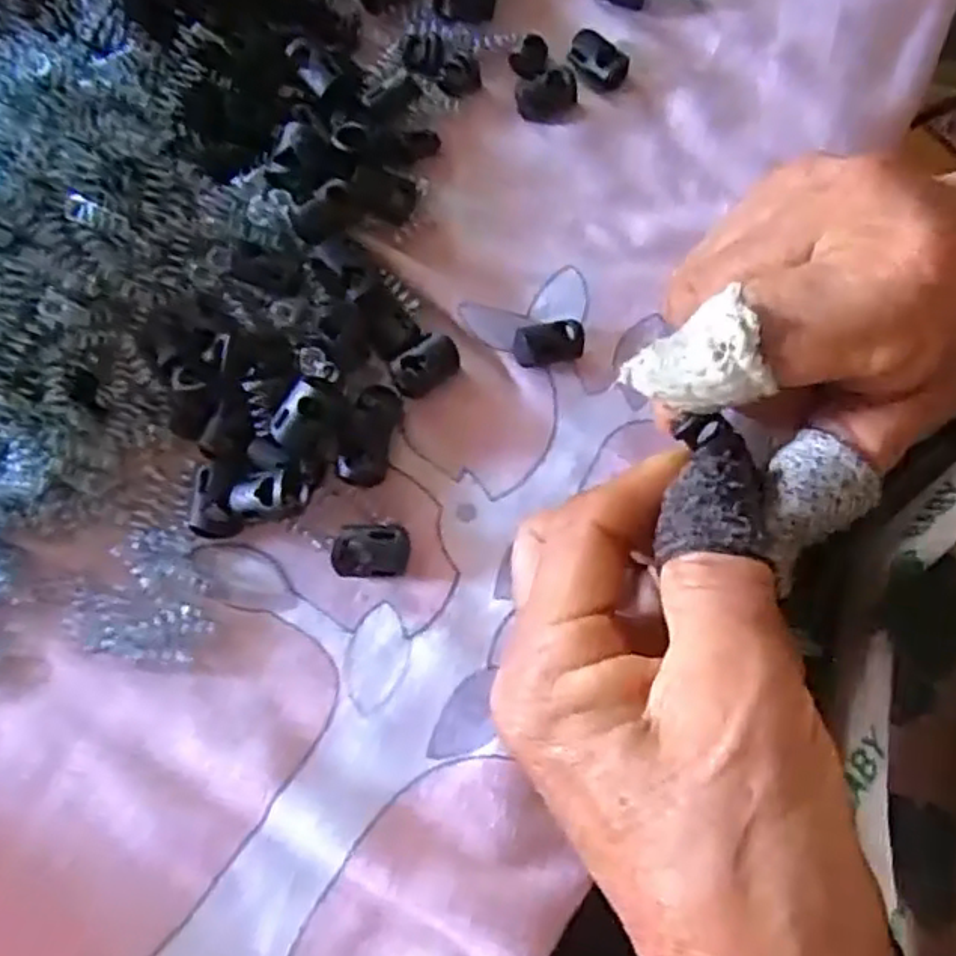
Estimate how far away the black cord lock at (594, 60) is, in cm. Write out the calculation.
Opposite edges: (572, 39), (625, 81)
Physical size: about 2.3 cm
Size in the image = sqrt((625 - 572)^2 + (81 - 39)^2) = 68 px
Focal length: about 880 px
Distance from the camera = focal length * physical size / size in the image = 880 * 2.3 / 68 = 29.8 cm
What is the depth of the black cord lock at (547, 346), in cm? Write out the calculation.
Opposite edges: (510, 348), (585, 340)
Physical size: about 2.2 cm
Size in the image = sqrt((585 - 510)^2 + (348 - 340)^2) = 75 px
Distance from the camera = focal length * physical size / size in the image = 880 * 2.2 / 75 = 25.8 cm
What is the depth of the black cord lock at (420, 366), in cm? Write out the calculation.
Opposite edges: (395, 387), (456, 345)
Physical size: about 2.2 cm
Size in the image = sqrt((456 - 395)^2 + (387 - 345)^2) = 74 px
Distance from the camera = focal length * physical size / size in the image = 880 * 2.2 / 74 = 26.2 cm
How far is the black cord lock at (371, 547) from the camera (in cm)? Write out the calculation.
Opposite edges: (329, 551), (411, 551)
Physical size: about 2.2 cm
Size in the image = 411 - 329 = 82 px
Distance from the camera = focal length * physical size / size in the image = 880 * 2.2 / 82 = 23.6 cm
